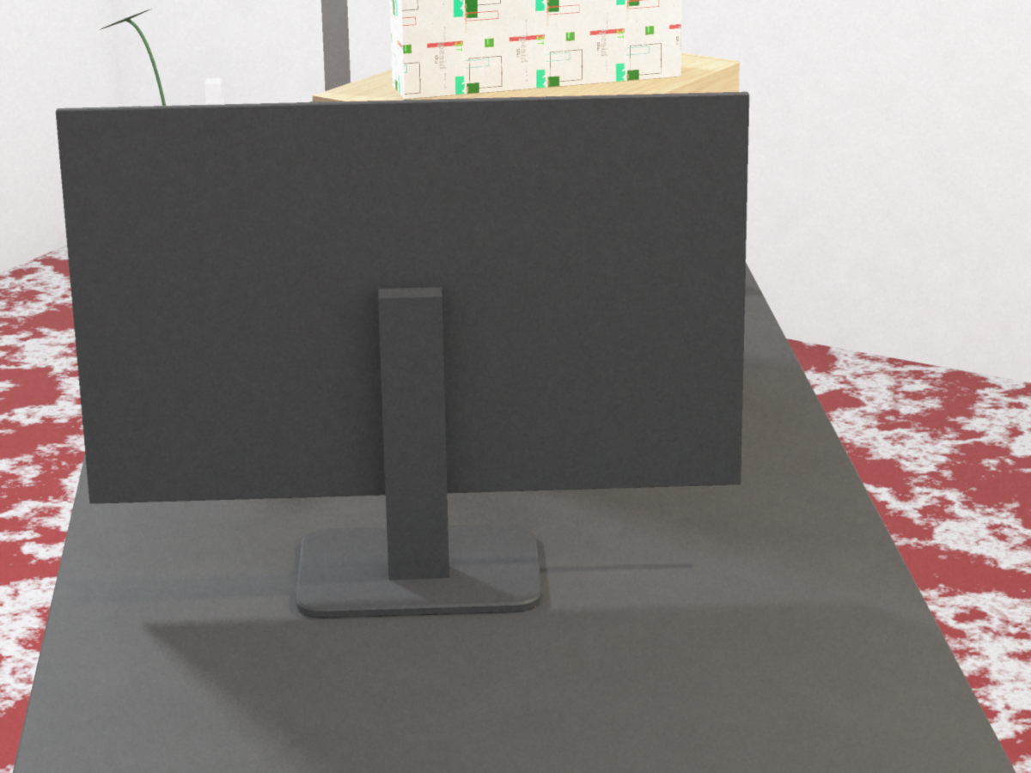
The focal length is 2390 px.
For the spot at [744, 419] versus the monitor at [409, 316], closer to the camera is the monitor at [409, 316].
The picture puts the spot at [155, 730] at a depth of 193 cm.
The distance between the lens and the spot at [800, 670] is 201 cm.
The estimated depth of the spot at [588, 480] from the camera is 216 cm.
